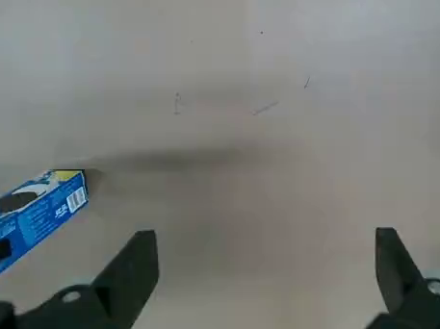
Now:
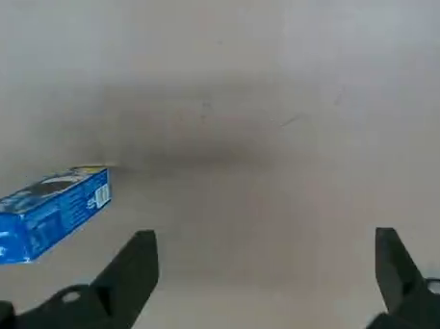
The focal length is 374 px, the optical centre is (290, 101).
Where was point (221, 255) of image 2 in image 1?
[200, 248]
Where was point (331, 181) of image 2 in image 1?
[302, 169]
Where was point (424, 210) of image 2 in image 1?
[393, 192]
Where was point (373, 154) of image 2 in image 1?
[340, 141]
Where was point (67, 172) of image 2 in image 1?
[42, 178]
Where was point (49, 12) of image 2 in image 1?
[15, 22]
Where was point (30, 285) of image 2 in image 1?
[14, 290]
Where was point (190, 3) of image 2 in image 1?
[152, 5]
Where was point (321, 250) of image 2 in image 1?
[296, 237]
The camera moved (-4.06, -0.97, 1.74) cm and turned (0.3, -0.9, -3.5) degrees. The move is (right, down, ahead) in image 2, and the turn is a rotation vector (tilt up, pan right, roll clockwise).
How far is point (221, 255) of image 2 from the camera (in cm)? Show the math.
In image 1: (200, 248)
Lens distortion: small
Without the rotation = (200, 248) rotated by (-0.3, 0.9, 3.5) degrees = (197, 244)
Shift in x = 197 - 221 = -24 px
Pixels from centre = 197 - 290 = -93 px
Depth = (focal length * move right - pixels from centre * move ahead) / shift = (374 * (-4.06) - (-93) * 1.74) / (-24) = (-1518.44 - (-161.82)) / (-24) = -1356.62 / (-24) = 56.5 cm
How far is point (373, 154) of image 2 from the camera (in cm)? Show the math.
In image 1: (340, 141)
Lens distortion: small
Without the rotation = (340, 141) rotated by (-0.3, 0.9, 3.5) degrees = (343, 146)
Shift in x = 343 - 373 = -30 px
Pixels from centre = 343 - 290 = 53 px
Depth = (focal length * move right - pixels from centre * move ahead) / shift = (374 * (-4.06) - 53 * 1.74) / (-30) = (-1518.44 - 92.22) / (-30) = -1610.66 / (-30) = 53.7 cm
